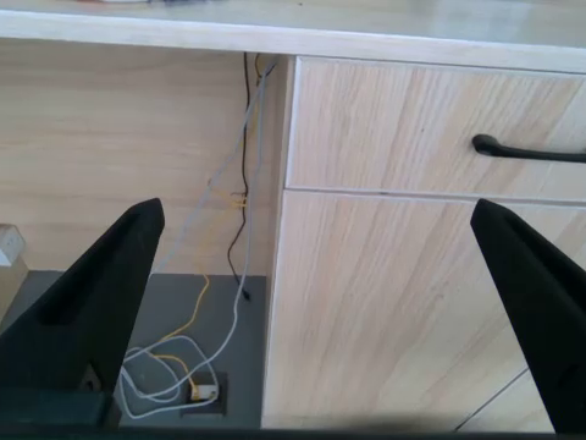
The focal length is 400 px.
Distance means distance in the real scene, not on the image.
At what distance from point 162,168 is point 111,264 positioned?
0.956m

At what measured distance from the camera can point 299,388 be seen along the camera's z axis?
27.46 inches

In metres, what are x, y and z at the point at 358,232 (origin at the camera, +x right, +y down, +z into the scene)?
(0.063, 0.013, 0.385)

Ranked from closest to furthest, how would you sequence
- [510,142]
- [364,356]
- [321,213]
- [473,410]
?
[510,142] → [321,213] → [364,356] → [473,410]

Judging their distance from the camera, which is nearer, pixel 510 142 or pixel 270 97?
pixel 510 142

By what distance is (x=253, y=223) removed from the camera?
3.703ft

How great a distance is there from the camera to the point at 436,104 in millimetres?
283

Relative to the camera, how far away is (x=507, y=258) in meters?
0.113

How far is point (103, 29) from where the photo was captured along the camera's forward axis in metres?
0.234

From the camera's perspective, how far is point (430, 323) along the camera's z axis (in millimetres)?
521

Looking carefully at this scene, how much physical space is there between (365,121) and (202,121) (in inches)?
26.87

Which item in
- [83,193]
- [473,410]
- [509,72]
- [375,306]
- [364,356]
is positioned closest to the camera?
[509,72]

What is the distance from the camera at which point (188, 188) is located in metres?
1.048

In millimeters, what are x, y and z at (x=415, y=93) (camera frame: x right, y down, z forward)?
(84, -85, 277)

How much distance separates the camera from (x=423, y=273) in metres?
0.438

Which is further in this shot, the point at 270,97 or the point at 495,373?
the point at 270,97

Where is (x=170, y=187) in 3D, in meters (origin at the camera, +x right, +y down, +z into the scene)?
(-0.312, -0.081, 1.045)

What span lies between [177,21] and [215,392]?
101.5 cm

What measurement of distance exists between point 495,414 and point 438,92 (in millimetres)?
733

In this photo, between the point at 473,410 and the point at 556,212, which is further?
the point at 473,410

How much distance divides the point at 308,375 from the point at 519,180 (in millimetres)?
459

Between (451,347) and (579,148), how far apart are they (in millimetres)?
353

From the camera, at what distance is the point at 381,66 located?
262 mm
